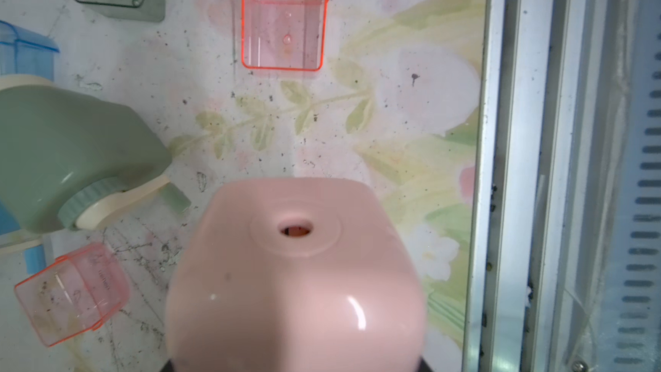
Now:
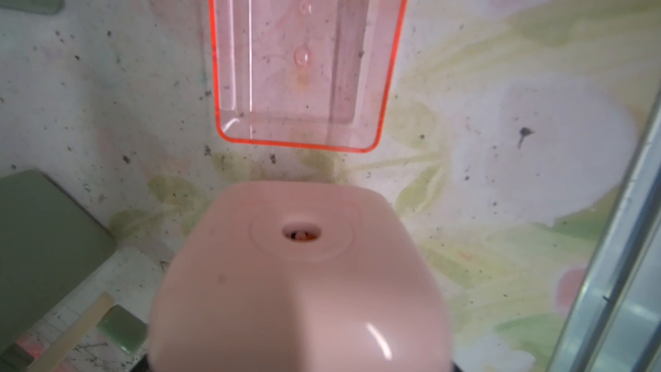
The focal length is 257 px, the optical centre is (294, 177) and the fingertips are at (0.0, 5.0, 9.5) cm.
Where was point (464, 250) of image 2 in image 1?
[392, 156]
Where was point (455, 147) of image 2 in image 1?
[376, 87]
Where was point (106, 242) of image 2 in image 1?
[165, 160]
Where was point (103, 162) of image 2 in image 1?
[171, 104]
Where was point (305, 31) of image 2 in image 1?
[288, 26]
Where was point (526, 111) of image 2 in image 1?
[412, 64]
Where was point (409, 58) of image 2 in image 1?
[344, 38]
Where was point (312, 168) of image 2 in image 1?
[294, 103]
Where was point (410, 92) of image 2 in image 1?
[346, 56]
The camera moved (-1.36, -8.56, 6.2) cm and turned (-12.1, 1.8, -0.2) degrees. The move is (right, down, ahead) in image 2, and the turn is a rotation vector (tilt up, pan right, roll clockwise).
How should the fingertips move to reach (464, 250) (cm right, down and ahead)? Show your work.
Match in image 1: (392, 156)
Lens distortion: small
Corrected for the turn = (392, 156) rotated by (12.1, -1.8, 0.2) degrees = (387, 100)
Shift in y = 100 - 250 = -150 px
Pixels from centre = 100 - 177 = -77 px
Depth = (focal length * move down - pixels from centre * move ahead) / shift = (257 * (-8.56) - (-77) * 6.2) / (-150) = (-2199.92 - (-477.4)) / (-150) = -1722.52 / (-150) = 11.5 cm
Right of the camera ~ 7.6 cm
Down from the camera ~ 3.1 cm
Offset = (right, down, depth) - fingertips = (7.6, 3.1, 11.5) - (0.0, 5.0, 9.5) = (7.6, -1.9, 2.0) cm
If I closed now, would that point be between the fingertips? no
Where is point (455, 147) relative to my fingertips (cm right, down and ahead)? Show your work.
Match in image 1: (376, 87)
Lens distortion: small
Corrected for the turn = (376, 87) rotated by (12.1, -1.8, 0.2) degrees = (376, 22)
Shift in y = 22 - 147 = -125 px
Pixels from centre = 22 - 177 = -155 px
Depth = (focal length * move down - pixels from centre * move ahead) / shift = (257 * (-8.56) - (-155) * 6.2) / (-125) = (-2199.92 - (-961)) / (-125) = -1238.92 / (-125) = 9.9 cm
Right of the camera = (x - centre x) * depth / focal length = (455 - 294) * 9.9 / 257 = 6.2 cm
Down from the camera = (y - centre y) * depth / focal length = (147 - 177) * 9.9 / 257 = -1.2 cm
Offset = (right, down, depth) - fingertips = (6.2, -1.2, 9.9) - (0.0, 5.0, 9.5) = (6.2, -6.2, 0.4) cm
If I closed now, would that point be between the fingertips? no
